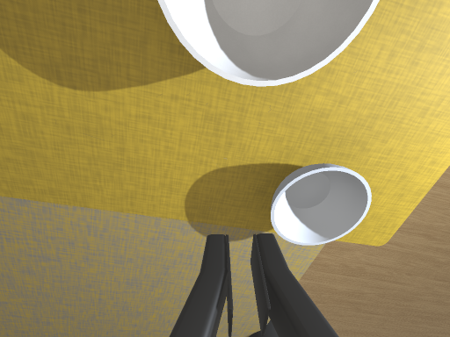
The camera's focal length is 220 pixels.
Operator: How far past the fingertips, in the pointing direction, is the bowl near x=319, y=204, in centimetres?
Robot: 10 cm in the pointing direction.
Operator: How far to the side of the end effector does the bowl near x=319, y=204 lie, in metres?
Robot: It's 0.09 m right.
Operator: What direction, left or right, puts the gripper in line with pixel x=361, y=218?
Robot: Right for pixel x=361, y=218.
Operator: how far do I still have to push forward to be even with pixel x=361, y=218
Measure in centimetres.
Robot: Pixel x=361, y=218 is 7 cm ahead.
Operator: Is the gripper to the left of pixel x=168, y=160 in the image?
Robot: no
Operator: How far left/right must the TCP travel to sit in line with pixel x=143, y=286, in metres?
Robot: Looks like 0.11 m left.
